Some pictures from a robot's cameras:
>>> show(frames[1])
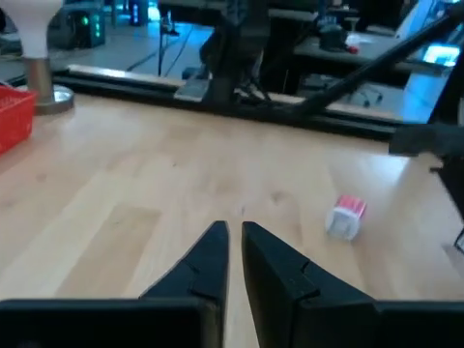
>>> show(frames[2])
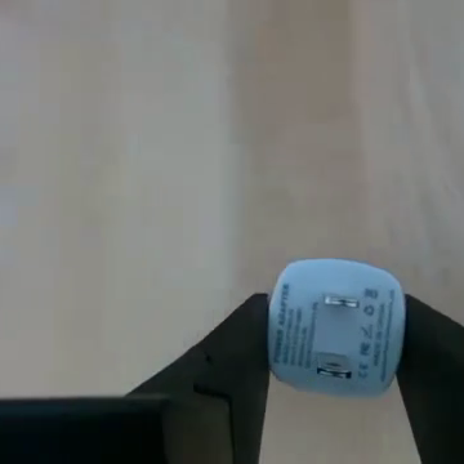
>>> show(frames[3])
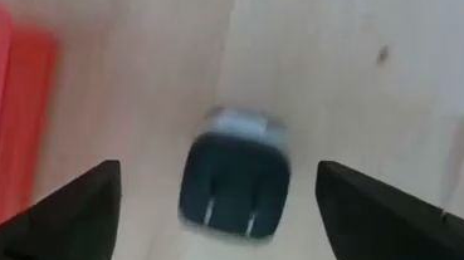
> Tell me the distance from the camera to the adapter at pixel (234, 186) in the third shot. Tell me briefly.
Around 118 mm.
